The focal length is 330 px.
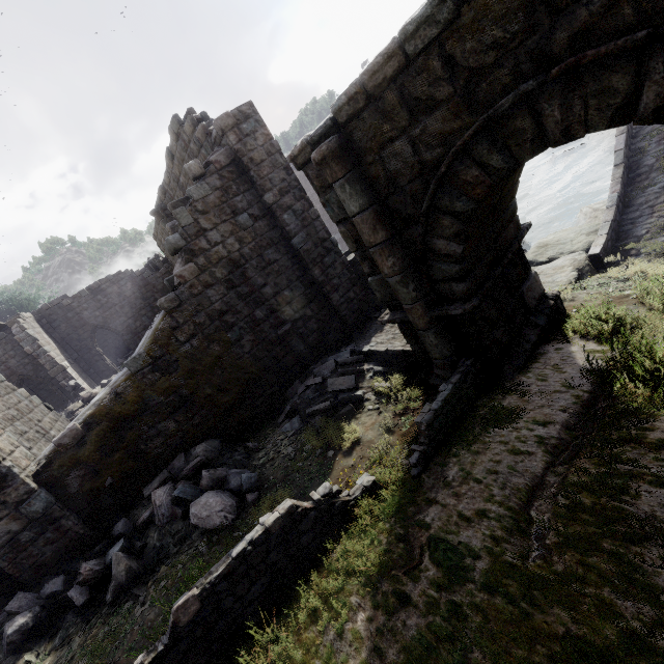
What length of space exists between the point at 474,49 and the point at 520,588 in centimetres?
558

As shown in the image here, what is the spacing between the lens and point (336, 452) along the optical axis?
22.7 ft

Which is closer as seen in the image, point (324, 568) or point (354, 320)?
point (324, 568)

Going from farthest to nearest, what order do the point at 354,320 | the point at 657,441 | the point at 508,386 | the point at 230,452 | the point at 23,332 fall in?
1. the point at 23,332
2. the point at 354,320
3. the point at 230,452
4. the point at 508,386
5. the point at 657,441

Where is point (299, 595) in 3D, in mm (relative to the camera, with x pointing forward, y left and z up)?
(4250, 418, -3367)

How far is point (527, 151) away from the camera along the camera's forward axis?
12.7 ft

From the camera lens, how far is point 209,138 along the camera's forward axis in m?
9.67

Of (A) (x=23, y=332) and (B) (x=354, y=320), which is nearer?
(B) (x=354, y=320)

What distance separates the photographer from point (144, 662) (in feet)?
12.3

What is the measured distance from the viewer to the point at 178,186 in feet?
46.4

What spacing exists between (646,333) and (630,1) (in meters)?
5.18

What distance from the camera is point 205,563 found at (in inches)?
212

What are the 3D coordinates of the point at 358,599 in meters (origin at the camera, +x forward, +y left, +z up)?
(3.78, -0.30, -3.04)

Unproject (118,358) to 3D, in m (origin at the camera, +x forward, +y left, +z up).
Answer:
(30.75, 19.75, -2.45)

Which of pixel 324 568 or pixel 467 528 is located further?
pixel 324 568

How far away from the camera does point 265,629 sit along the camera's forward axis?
4.05m

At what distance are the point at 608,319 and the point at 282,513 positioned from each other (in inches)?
284

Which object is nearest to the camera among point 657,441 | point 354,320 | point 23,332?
point 657,441

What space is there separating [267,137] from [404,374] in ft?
25.2

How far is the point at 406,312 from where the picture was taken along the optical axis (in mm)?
6527

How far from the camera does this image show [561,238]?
43.0 ft

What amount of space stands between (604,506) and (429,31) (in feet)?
18.1

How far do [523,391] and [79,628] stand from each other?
8823mm
